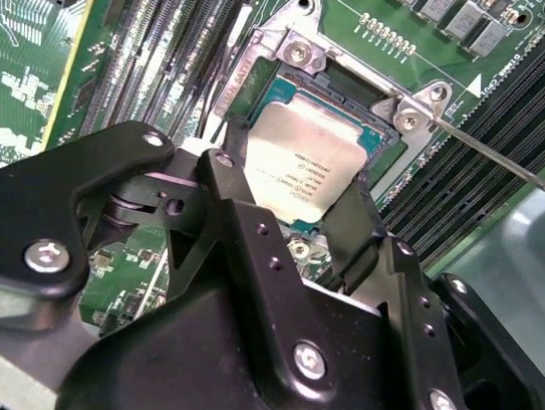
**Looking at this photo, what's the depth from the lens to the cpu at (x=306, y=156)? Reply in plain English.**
It's about 5.6 inches away.

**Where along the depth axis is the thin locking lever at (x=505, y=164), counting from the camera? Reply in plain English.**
Depth: 4.3 inches.

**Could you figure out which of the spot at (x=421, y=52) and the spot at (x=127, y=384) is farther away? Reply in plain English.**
the spot at (x=421, y=52)

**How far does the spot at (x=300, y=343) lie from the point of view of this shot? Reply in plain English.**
Estimated at 2.5 inches.

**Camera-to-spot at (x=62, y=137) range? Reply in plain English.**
The depth is 4.9 inches.

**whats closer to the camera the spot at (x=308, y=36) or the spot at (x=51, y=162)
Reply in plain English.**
It looks like the spot at (x=51, y=162) is nearer.

